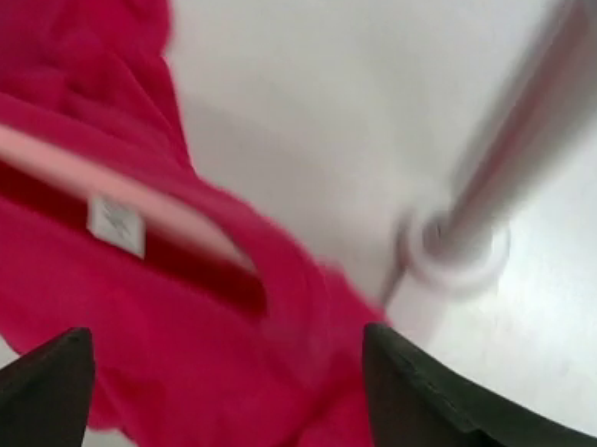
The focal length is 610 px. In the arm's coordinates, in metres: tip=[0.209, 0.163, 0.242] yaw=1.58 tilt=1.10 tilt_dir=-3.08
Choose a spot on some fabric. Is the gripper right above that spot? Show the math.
Fabric: pixel (89, 88)
Spot straight below the gripper: (285, 370)
Gap right in the picture: about -0.113 m
Gap up in the picture: about 0.171 m
Picture right, in the arm's axes = (cos(yaw), sin(yaw)) = (cos(1.58), sin(1.58)) = (-0.009, 1.000)
Picture up, in the arm's axes = (-sin(yaw), cos(yaw)) = (-1.000, -0.009)
Move = gap right * picture right + gap up * picture up = -0.113 * (-0.009, 1.000) + 0.171 * (-1.000, -0.009) = (-0.170, -0.115) m
Target = tip + move = (0.209, 0.163) + (-0.170, -0.115) = (0.039, 0.048) m
Length of the move = sqrt((-0.170)^2 + (-0.115)^2) = 0.205 m
Lined up (within 0.02 m)? 0.205 >= 0.02, so no
